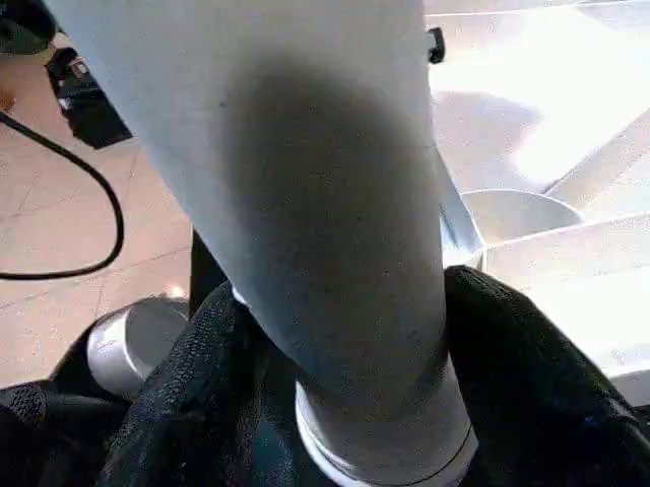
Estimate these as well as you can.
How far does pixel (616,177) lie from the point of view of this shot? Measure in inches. about 10.3 inches
